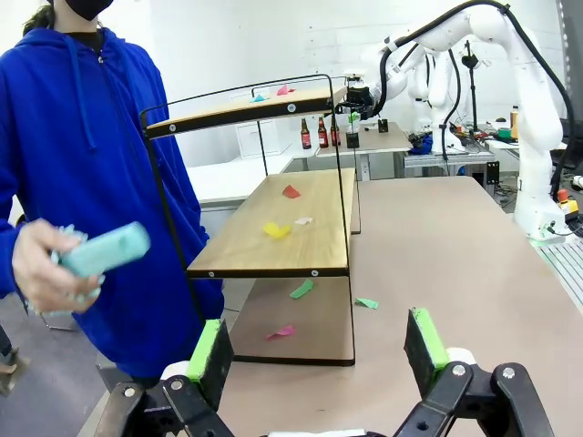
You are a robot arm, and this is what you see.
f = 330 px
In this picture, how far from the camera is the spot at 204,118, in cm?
The depth is 31.1 cm.
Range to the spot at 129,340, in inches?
It's roughly 22.1 in from the lens.
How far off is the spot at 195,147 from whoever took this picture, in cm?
The spot at 195,147 sits about 202.0 cm away.
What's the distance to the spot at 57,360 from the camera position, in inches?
It's about 59.3 in away.
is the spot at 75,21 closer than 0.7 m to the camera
Yes
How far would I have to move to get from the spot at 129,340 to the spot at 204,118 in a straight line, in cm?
Roughly 47.7 cm.
